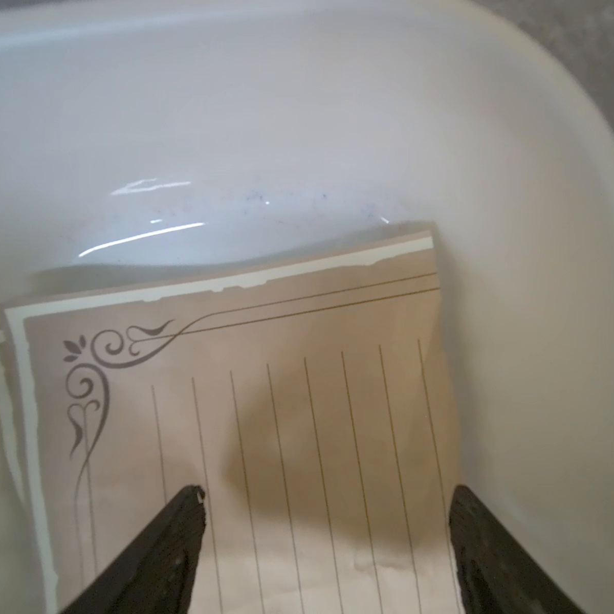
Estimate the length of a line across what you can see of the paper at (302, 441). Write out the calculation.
Real size ≈ 14.7 cm
Edge pixels: (27, 479), (456, 420)
Apparent size = √((456 − 27)² + (479 − 420)²) = 433 px
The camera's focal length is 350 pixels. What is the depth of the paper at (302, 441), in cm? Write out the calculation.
Depth = focal length × real size / apparent size = 350 × 14.7 / 433 = 11.9 cm
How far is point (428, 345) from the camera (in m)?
0.123
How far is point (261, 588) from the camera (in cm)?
11.6
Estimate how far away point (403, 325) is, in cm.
12.2
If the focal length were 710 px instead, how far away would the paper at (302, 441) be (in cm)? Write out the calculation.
Depth = focal length × real size / apparent size = 710 × 14.7 / 433 = 24.1 cm
